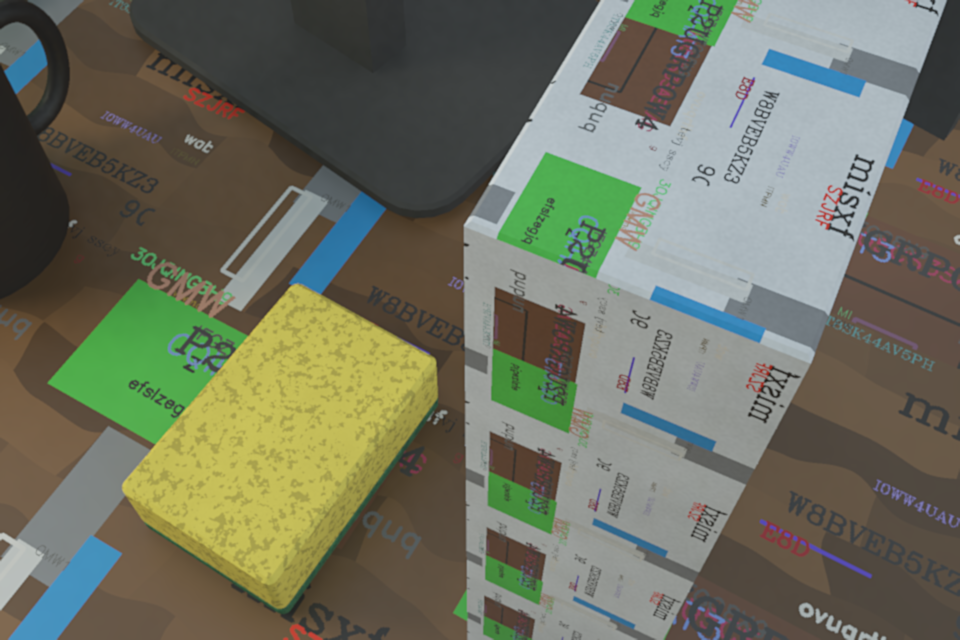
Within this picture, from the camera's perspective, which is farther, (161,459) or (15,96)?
(15,96)

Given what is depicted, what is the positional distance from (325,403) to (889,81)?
11.29 inches

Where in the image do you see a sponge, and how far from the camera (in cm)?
[286, 446], 41.6 cm

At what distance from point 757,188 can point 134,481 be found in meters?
0.306

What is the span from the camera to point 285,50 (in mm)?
562

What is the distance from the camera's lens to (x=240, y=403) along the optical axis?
1.397 feet

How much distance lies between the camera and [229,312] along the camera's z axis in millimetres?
492

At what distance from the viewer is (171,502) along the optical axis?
0.404 meters

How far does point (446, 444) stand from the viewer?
18.07 inches

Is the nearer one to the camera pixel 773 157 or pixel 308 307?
pixel 773 157

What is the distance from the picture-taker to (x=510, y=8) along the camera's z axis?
579 millimetres

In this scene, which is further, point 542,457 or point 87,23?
point 87,23

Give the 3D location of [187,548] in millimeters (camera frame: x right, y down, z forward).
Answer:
(-112, 87, 424)

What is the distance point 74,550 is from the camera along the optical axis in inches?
17.09

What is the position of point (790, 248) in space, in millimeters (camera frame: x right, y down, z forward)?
(45, -10, 161)

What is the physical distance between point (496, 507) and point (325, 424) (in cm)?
18.4

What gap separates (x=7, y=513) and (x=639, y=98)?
35.9 cm

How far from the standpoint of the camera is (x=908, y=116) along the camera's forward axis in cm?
38.6
